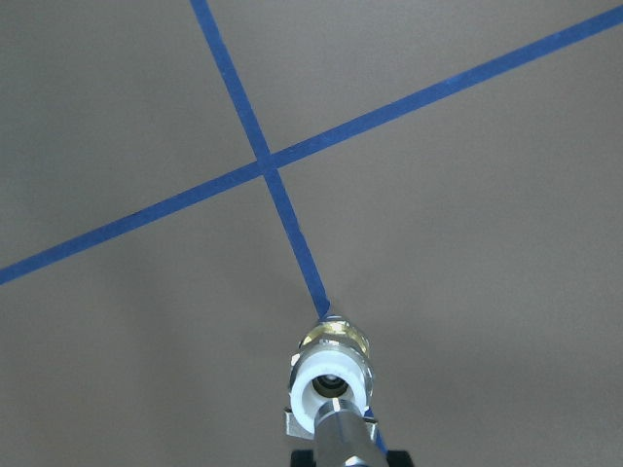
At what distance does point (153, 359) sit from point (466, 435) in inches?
8.25

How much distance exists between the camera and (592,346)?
273mm

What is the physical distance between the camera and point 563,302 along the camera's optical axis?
274mm

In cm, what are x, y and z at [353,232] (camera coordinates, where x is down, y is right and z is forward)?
(0.0, 2.7, 28.5)

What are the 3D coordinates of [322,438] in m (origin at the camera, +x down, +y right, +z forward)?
(0.072, 0.004, 0.157)

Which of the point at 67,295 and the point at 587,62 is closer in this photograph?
the point at 587,62

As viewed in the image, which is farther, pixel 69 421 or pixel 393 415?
pixel 69 421

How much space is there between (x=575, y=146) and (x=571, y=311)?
0.100 meters

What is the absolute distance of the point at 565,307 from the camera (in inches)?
10.78

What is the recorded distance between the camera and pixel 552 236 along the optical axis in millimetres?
273

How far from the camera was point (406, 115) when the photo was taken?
28.0cm

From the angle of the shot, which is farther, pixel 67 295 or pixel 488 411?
pixel 67 295

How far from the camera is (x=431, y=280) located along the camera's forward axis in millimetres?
281

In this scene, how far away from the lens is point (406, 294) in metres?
0.283

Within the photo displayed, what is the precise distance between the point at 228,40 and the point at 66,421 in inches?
11.08

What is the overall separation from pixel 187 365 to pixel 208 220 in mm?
98

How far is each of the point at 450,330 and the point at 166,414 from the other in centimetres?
19.6

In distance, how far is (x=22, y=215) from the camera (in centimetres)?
30.8

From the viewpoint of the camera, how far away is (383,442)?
289mm

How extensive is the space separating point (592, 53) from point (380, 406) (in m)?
0.252

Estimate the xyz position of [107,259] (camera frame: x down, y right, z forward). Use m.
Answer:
(0.018, -0.138, 0.303)
